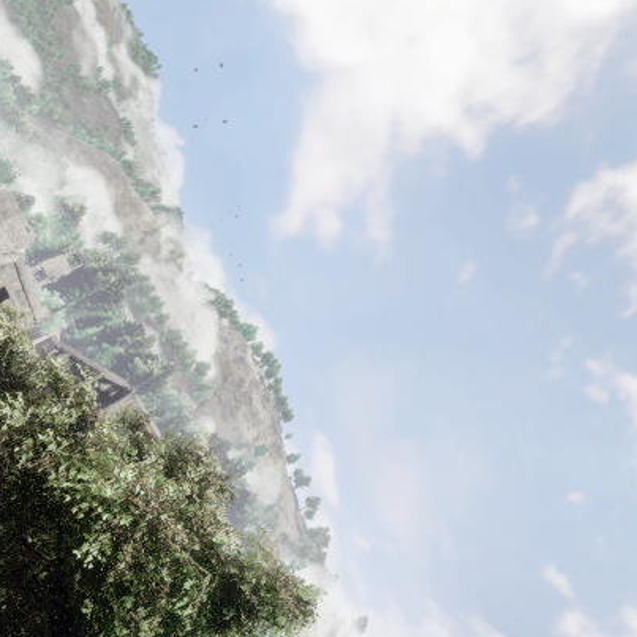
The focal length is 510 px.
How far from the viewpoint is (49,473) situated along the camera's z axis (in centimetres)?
701

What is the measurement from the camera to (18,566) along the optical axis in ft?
20.3

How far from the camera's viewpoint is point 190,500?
9290mm

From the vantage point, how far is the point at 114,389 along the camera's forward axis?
4040cm

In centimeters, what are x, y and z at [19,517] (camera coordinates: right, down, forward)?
(-436, 291, 673)

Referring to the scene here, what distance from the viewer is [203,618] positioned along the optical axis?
6.70m

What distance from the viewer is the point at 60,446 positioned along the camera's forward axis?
752 cm

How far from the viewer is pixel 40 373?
1079 centimetres

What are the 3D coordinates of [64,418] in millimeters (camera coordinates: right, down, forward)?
(-4044, 1595, 7496)

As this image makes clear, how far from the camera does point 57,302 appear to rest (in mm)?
66152

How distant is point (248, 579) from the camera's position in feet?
20.4
